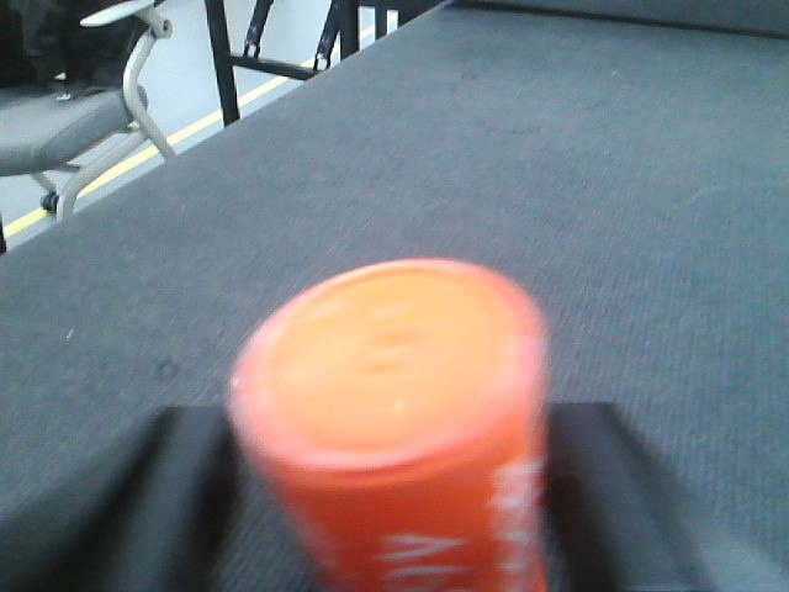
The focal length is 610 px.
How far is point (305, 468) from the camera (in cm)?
9.1
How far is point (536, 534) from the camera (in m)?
0.117
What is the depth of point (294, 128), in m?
0.329
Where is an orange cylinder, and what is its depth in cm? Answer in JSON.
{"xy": [387, 403], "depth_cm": 9.6}
